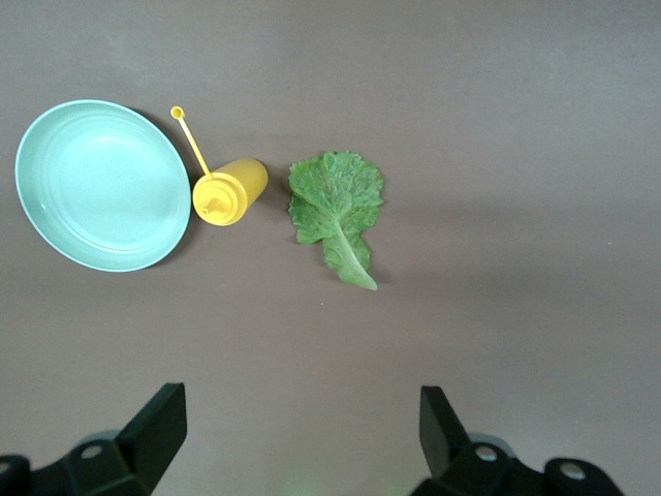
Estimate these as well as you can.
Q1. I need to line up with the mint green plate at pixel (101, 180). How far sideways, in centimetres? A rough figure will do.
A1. About 26 centimetres left, I think.

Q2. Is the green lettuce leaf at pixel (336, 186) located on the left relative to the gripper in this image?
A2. no

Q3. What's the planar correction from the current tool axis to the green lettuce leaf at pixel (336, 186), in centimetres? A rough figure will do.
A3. It's 2 centimetres right and 10 centimetres up.

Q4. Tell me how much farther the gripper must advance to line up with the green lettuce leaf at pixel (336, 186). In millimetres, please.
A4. 320 millimetres forward.

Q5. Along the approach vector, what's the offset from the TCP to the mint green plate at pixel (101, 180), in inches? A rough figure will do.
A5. Close to 13 inches.

